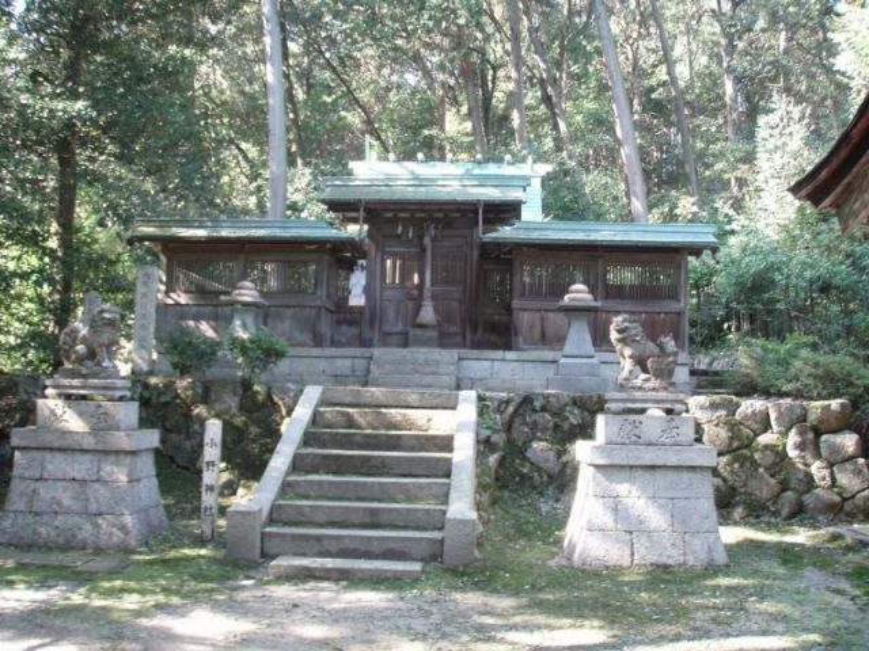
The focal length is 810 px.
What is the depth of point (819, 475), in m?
10.30
